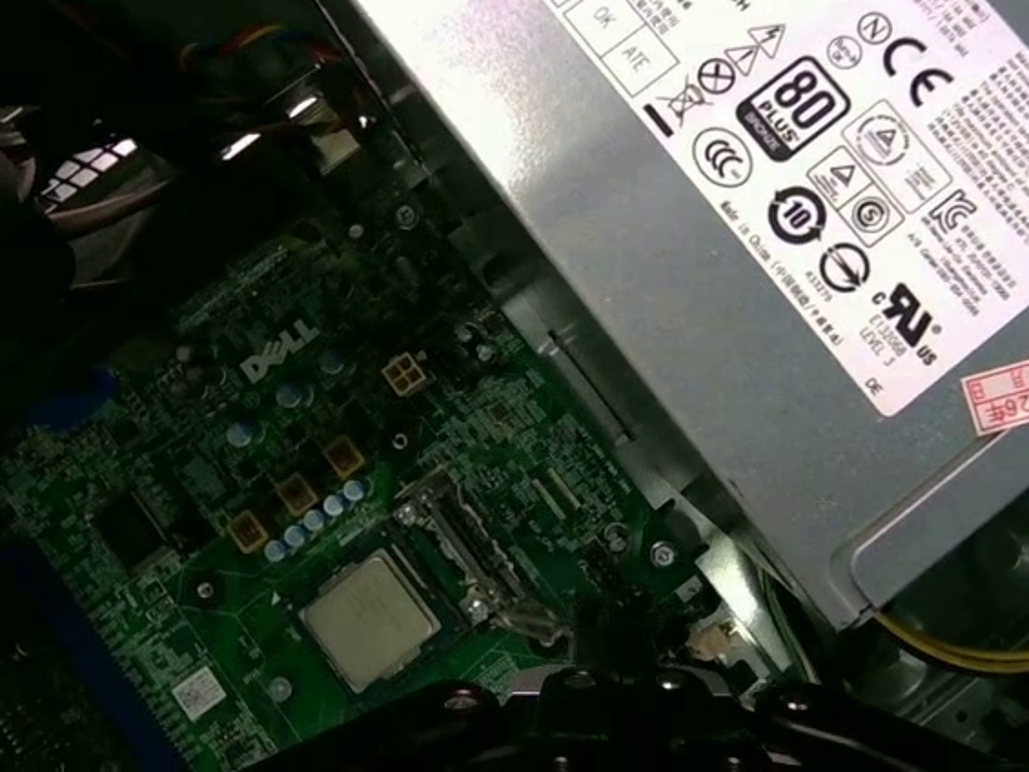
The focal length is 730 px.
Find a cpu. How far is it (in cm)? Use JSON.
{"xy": [368, 619], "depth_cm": 21.4}
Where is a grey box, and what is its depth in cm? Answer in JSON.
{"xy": [753, 208], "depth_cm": 8.5}
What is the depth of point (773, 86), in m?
0.09
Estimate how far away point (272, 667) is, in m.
0.22
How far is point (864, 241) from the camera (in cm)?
8.5
